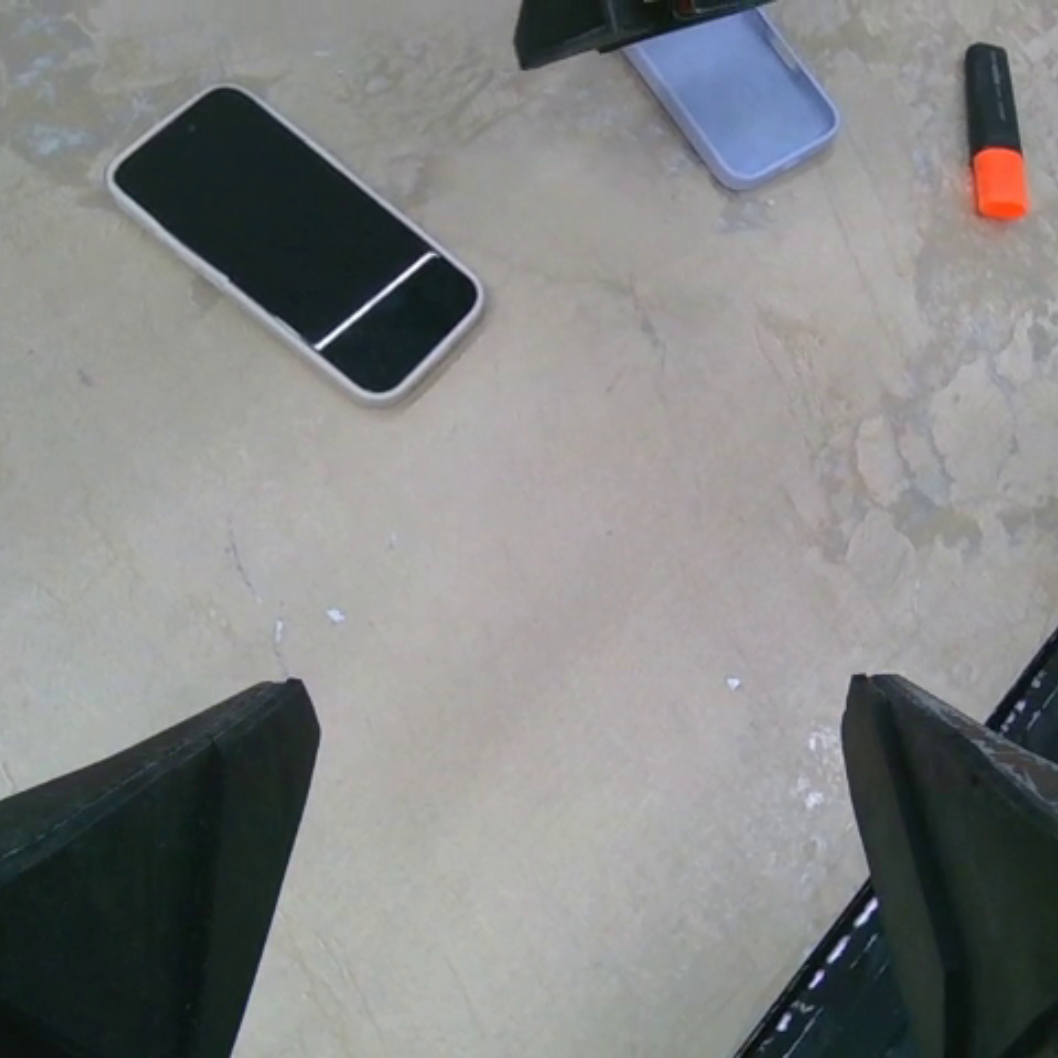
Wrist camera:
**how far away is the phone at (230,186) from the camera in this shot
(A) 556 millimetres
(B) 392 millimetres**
B

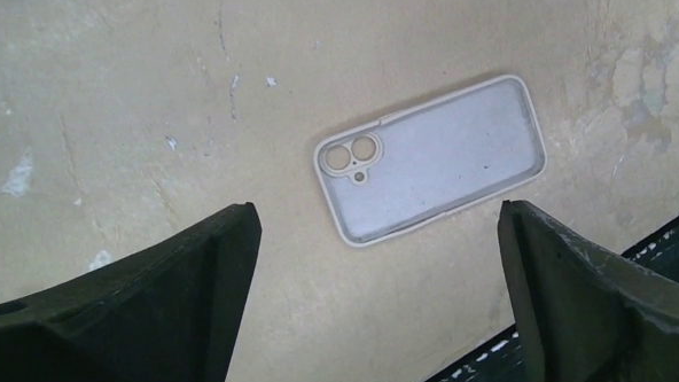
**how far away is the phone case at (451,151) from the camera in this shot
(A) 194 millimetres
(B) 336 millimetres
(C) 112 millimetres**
B

